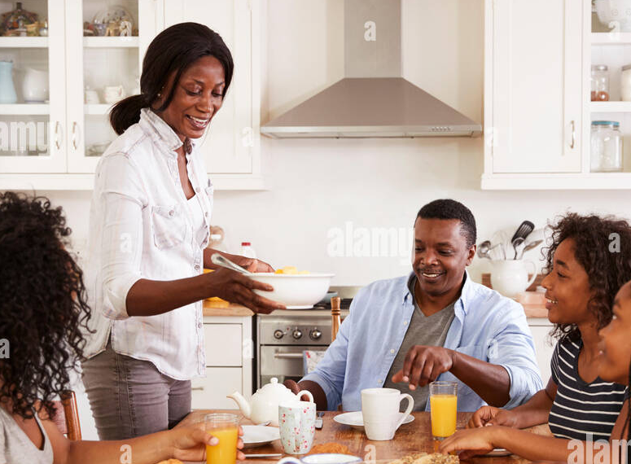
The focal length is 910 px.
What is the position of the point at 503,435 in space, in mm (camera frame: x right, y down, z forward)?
(344, 373, 1632)

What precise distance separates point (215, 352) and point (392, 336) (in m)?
1.40

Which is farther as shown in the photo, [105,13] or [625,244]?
[105,13]

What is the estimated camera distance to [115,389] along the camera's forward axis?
207 centimetres

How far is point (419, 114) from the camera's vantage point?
3837 millimetres

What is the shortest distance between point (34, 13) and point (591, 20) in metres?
2.40

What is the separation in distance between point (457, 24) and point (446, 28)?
54 millimetres

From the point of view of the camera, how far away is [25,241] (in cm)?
143

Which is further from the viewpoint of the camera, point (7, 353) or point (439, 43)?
point (439, 43)

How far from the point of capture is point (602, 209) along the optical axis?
410cm

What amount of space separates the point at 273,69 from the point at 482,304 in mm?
2189

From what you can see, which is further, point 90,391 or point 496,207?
point 496,207

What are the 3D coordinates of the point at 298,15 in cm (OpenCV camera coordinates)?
(-8, -99, 424)

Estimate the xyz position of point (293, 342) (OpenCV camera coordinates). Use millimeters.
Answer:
(-87, 439, 3613)

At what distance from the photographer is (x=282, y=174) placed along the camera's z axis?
14.0 ft

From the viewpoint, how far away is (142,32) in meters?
3.99

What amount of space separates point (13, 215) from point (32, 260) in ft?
0.27

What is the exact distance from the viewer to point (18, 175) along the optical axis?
4.03 meters

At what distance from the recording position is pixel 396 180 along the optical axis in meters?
4.21

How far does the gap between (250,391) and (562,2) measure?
2057 millimetres

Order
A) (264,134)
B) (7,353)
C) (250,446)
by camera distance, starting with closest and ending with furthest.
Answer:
(7,353)
(250,446)
(264,134)

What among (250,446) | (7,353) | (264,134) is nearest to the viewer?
(7,353)

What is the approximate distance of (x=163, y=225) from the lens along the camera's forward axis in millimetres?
2119
